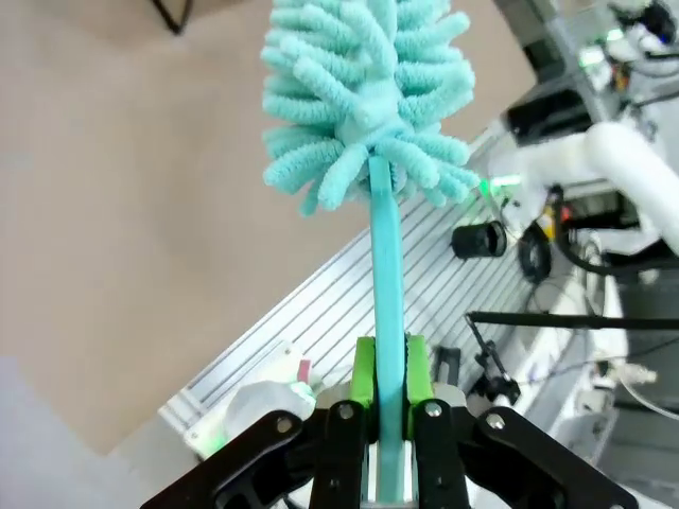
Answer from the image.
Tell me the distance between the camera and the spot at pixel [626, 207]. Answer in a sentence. Measured from the camera, the spot at pixel [626, 207] is 1967 mm away.
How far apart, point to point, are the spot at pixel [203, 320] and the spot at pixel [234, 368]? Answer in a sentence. The spot at pixel [234, 368] lies at a distance from the spot at pixel [203, 320] of about 186 mm.
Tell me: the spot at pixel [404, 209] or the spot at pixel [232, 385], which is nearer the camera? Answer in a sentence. From the camera's viewpoint, the closer of the spot at pixel [404, 209] and the spot at pixel [232, 385] is the spot at pixel [232, 385].
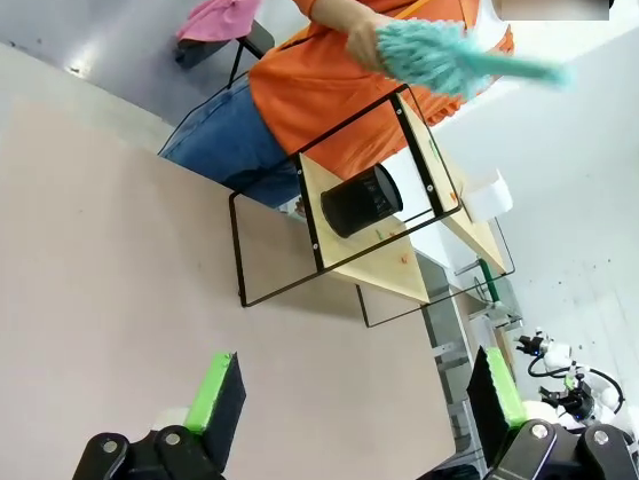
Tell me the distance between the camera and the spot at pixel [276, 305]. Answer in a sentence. Measured from the camera, the spot at pixel [276, 305] is 705 mm away.
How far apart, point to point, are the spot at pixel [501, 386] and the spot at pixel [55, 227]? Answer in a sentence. The spot at pixel [55, 227] lies at a distance from the spot at pixel [501, 386] of about 474 mm.
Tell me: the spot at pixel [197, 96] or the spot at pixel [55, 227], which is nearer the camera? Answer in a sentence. From the camera's viewpoint, the closer of the spot at pixel [197, 96] and the spot at pixel [55, 227] is the spot at pixel [55, 227].
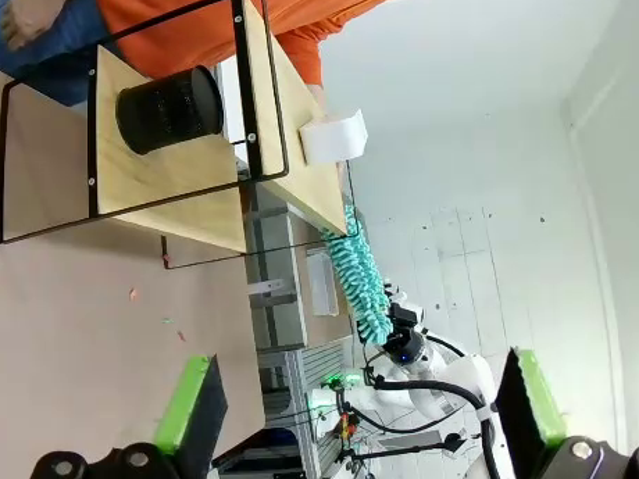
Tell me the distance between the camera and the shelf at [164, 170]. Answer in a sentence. Measured from the camera, the shelf at [164, 170] is 615 mm away.
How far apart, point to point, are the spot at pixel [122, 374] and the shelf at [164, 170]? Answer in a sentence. The shelf at [164, 170] lies at a distance from the spot at pixel [122, 374] of about 320 mm.
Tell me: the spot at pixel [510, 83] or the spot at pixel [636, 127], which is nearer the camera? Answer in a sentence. From the camera's viewpoint, the closer of the spot at pixel [510, 83] and the spot at pixel [636, 127] is the spot at pixel [636, 127].
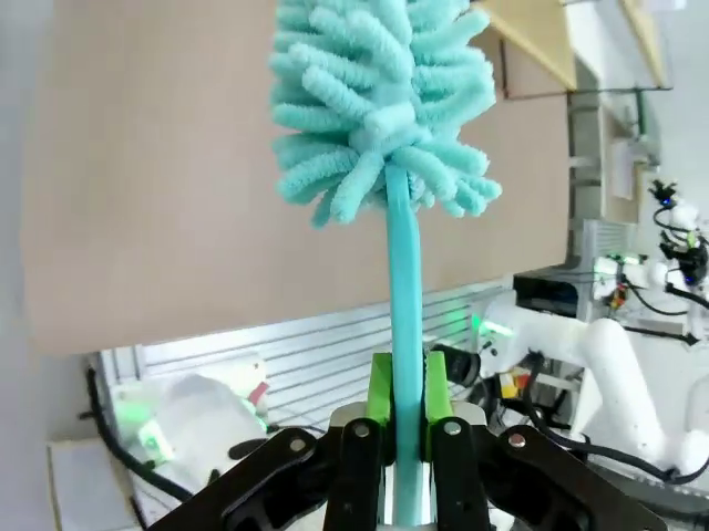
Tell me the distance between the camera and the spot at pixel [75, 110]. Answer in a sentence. Measured from the camera, the spot at pixel [75, 110] is 284 mm away.
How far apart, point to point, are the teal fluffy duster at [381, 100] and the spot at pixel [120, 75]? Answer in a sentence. The spot at pixel [120, 75] lies at a distance from the teal fluffy duster at [381, 100] of about 324 mm.
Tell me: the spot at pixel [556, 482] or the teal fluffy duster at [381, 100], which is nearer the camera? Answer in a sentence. From the camera's viewpoint, the closer of the spot at pixel [556, 482] and the teal fluffy duster at [381, 100] is the spot at pixel [556, 482].
